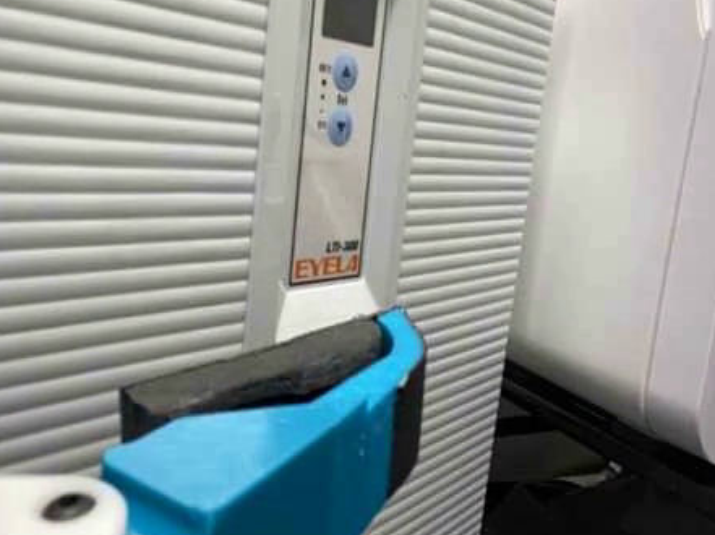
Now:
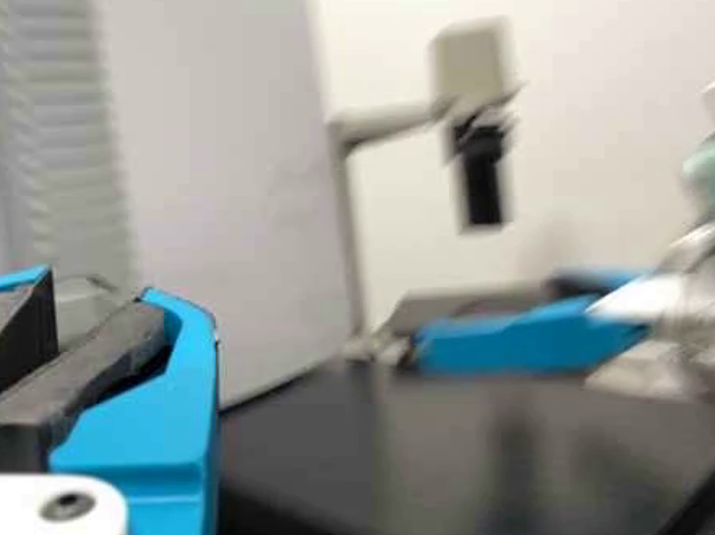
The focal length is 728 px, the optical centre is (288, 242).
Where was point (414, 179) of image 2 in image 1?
out of view
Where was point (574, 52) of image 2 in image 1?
out of view
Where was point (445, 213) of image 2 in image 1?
out of view
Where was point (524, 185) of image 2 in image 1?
out of view
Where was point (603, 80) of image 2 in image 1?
out of view
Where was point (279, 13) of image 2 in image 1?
out of view
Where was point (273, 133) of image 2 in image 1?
out of view
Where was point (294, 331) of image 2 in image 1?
out of view
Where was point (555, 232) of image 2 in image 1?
out of view
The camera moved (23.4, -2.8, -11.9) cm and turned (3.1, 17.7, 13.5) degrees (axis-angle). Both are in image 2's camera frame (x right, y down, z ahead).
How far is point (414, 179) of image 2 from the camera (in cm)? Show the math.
Same point in image 1: out of view, so can't triangulate
Depth ≈ 103.3 cm
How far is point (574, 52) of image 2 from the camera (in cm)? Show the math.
Same point in image 1: out of view, so can't triangulate
Depth ≈ 87.0 cm
